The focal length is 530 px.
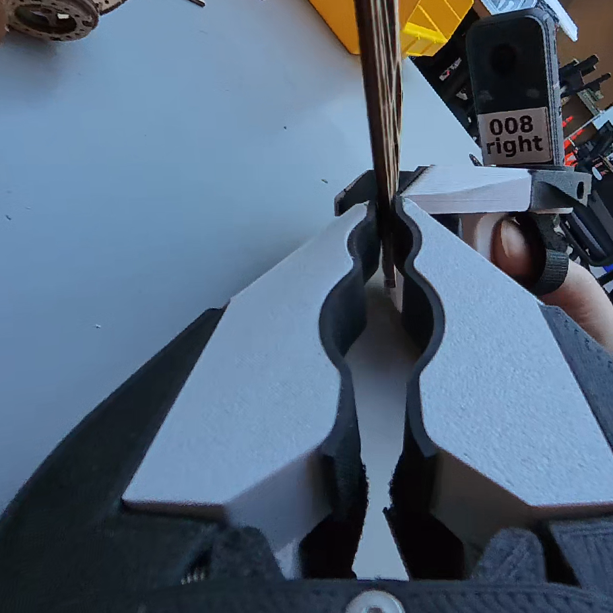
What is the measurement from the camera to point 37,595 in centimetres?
6.5

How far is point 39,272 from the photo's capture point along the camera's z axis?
14.9cm

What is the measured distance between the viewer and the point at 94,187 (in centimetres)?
17.6

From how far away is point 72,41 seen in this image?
0.21 metres

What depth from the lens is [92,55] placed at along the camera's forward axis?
21.0 centimetres

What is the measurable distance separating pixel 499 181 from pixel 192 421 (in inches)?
5.46

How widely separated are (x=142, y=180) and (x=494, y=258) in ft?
0.45

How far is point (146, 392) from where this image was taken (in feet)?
0.28

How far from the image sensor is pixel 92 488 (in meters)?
0.07

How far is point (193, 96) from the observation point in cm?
24.2

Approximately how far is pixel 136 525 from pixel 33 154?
0.14 meters

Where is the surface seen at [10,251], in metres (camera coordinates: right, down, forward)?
(-0.072, -0.016, 0.148)

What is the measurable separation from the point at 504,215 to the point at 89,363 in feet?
0.50

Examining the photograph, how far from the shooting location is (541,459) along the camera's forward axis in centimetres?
6.7

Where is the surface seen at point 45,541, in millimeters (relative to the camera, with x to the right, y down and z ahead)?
(-28, 26, 70)

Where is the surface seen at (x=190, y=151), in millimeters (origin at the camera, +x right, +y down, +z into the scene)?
(-44, -65, 220)
